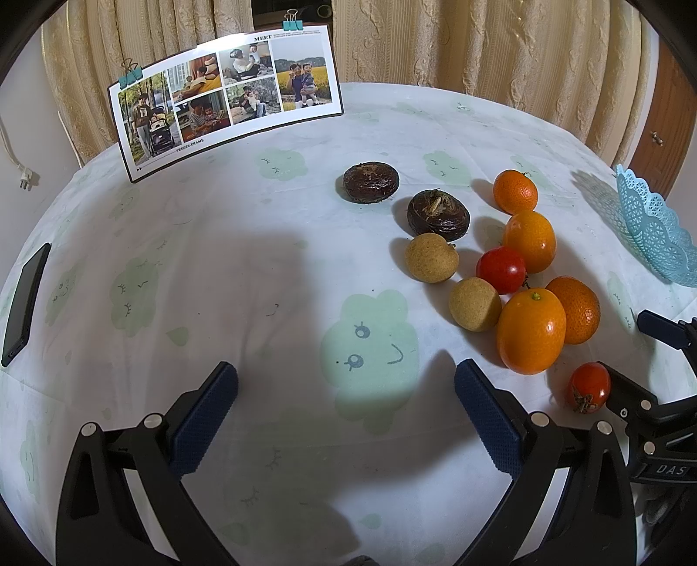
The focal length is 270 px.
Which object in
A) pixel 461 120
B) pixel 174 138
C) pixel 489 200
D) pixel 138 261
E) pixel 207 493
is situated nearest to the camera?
pixel 207 493

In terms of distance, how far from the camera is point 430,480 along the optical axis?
0.08 meters

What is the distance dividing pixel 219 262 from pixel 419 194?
133mm

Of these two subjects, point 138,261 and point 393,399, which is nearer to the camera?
point 393,399

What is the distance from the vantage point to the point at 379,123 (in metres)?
0.29

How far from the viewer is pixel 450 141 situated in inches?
10.27

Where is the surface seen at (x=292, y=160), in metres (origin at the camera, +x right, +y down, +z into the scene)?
(-0.050, -0.119, 0.227)

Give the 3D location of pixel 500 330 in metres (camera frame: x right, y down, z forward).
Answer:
(0.067, 0.019, 0.102)

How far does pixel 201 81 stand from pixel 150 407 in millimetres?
333

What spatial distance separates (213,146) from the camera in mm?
266

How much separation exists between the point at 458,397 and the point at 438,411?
0.039 ft

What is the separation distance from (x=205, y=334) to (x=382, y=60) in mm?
692

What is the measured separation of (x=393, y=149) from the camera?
23.9 centimetres

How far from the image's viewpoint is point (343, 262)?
15.1cm

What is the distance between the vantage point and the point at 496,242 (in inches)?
6.40

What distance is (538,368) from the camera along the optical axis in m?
0.09

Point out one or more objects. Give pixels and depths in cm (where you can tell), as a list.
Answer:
- red tomato (501, 269): 12.2 cm
- photo card (226, 95): 23.7 cm
- black phone (24, 305)

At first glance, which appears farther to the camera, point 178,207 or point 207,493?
point 178,207
